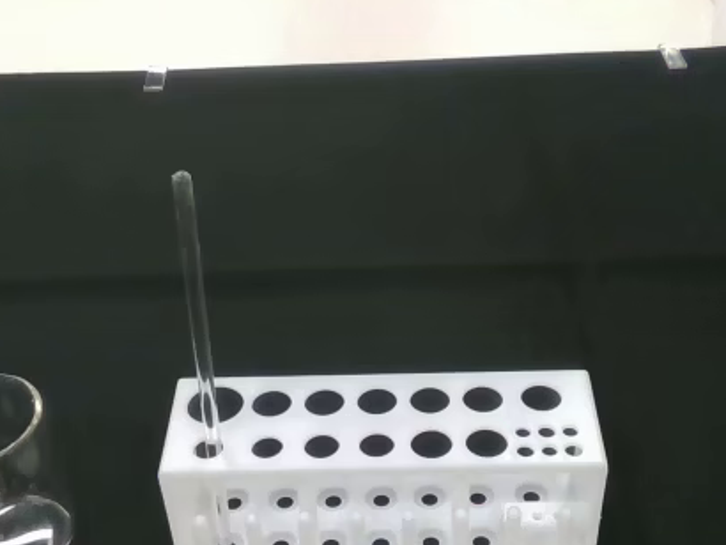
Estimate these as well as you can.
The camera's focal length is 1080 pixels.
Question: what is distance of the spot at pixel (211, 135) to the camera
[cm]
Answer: Approximately 97.2cm.

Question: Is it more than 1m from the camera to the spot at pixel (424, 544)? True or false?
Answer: False

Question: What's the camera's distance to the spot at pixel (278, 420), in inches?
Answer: 22.4in.

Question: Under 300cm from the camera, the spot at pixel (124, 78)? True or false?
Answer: True

